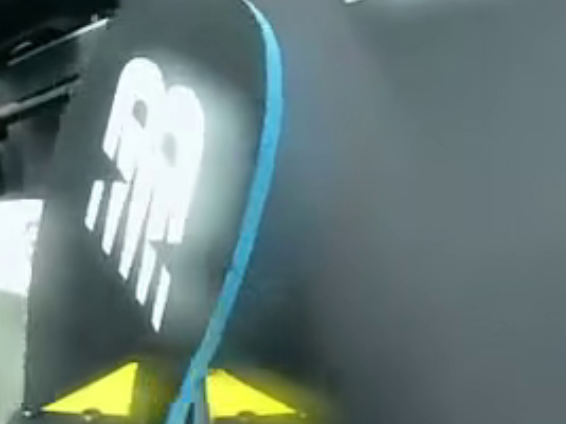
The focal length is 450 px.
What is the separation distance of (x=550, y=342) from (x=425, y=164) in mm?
109

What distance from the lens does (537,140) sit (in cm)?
19.8

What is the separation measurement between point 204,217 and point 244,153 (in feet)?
0.058

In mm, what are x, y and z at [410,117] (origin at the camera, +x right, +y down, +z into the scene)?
(62, -44, 206)

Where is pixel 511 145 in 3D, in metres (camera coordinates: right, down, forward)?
(0.115, -0.031, 0.200)

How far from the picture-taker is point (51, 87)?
17.1 cm

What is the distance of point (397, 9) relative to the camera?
21.3 cm

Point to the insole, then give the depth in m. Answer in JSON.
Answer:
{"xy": [160, 168], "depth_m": 0.109}

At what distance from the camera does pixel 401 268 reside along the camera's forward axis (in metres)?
0.198

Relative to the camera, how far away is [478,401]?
0.612ft

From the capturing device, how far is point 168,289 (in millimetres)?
106

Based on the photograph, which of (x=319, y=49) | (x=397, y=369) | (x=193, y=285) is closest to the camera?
(x=193, y=285)

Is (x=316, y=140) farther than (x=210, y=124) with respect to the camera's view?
Yes

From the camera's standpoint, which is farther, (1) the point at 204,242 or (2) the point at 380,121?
(2) the point at 380,121

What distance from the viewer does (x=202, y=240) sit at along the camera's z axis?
0.104 m

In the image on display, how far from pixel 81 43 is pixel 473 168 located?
0.185 meters

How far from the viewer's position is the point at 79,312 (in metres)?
0.111

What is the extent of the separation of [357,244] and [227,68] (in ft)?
0.381
